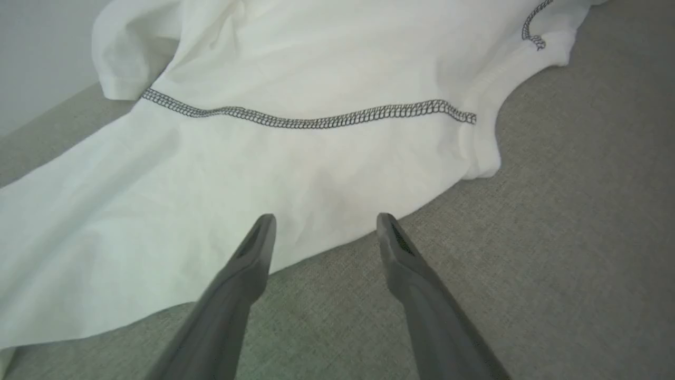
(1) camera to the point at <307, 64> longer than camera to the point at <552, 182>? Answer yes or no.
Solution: yes
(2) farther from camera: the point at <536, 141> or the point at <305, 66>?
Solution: point at <305, 66>
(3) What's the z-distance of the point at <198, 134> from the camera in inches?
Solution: 6.0
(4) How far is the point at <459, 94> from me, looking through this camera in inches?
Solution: 6.3
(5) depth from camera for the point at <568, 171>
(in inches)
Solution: 5.3
